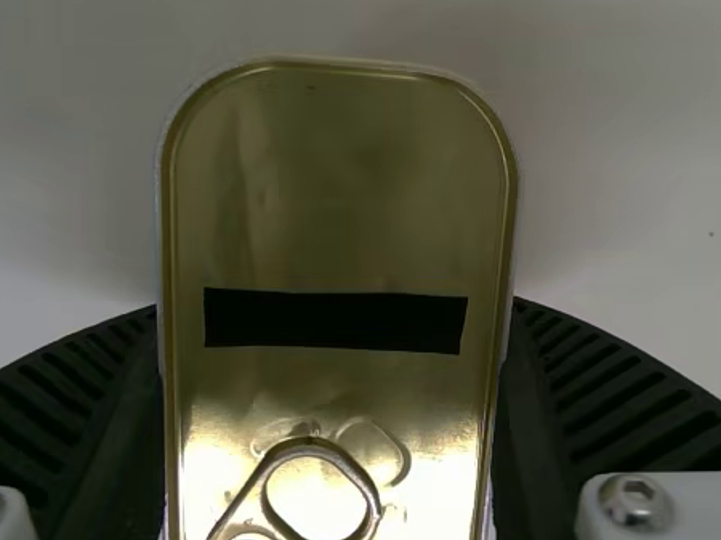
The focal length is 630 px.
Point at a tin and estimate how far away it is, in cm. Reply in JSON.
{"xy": [335, 212], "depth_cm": 10.2}
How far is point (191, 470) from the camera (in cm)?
11.1
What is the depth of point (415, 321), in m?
0.107
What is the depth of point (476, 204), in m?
0.102
